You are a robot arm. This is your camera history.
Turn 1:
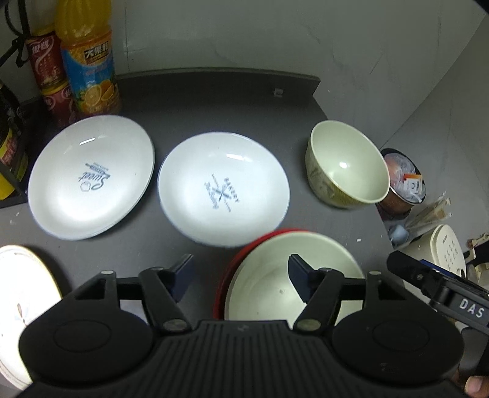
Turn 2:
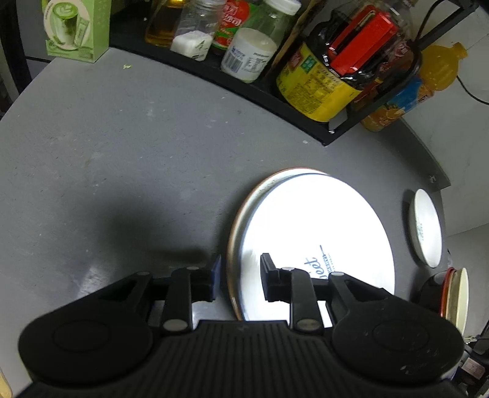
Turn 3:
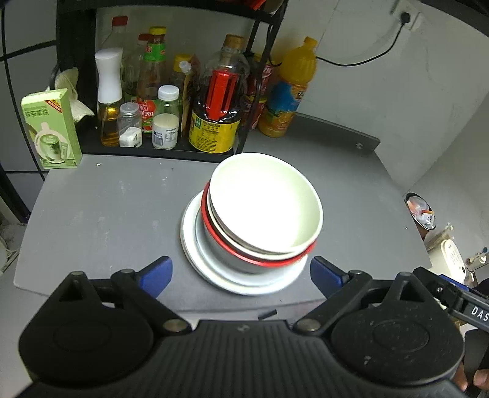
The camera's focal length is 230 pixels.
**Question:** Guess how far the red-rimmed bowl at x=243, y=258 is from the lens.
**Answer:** Approximately 25.3 cm.

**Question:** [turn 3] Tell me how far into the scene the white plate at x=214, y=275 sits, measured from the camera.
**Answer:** Approximately 28.9 cm.

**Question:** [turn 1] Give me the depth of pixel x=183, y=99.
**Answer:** Approximately 38.4 cm.

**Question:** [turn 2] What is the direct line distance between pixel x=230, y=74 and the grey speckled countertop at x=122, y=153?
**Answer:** Approximately 16.1 cm.

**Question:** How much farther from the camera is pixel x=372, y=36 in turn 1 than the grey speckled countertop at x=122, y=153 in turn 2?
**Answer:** 18.7 cm.

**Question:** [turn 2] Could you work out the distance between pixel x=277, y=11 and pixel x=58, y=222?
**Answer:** Approximately 28.5 cm.

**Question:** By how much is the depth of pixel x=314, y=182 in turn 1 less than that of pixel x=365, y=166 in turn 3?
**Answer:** 35.7 cm.

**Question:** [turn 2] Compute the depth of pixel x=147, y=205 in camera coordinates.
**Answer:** Approximately 17.2 cm.

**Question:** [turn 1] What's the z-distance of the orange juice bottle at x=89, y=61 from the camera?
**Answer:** Approximately 20.8 cm.

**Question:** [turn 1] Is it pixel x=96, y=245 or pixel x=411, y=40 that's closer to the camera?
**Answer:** Pixel x=96, y=245.

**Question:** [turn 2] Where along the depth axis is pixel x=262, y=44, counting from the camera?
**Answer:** Approximately 21.4 cm.

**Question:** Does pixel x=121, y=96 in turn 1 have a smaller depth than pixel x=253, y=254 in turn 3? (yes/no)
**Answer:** No.

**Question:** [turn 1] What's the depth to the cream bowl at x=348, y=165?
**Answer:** Approximately 37.4 cm.

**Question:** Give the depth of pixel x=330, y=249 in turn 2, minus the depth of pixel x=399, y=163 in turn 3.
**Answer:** -69.8 cm.

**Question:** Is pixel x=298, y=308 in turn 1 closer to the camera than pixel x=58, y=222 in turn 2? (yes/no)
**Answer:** No.

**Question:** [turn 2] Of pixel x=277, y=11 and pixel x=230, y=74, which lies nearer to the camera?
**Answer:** Pixel x=277, y=11.

